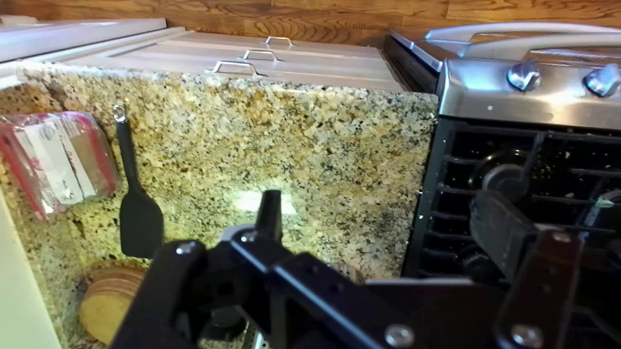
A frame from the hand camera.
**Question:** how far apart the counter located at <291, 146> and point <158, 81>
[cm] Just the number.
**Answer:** 26.1

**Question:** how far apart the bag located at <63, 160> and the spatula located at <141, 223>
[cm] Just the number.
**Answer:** 19.9

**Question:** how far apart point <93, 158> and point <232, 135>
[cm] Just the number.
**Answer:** 26.6

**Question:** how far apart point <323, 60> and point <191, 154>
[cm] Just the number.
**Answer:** 49.6

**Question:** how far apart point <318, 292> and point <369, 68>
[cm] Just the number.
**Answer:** 91.6

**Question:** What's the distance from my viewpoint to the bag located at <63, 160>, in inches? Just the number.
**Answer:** 25.2

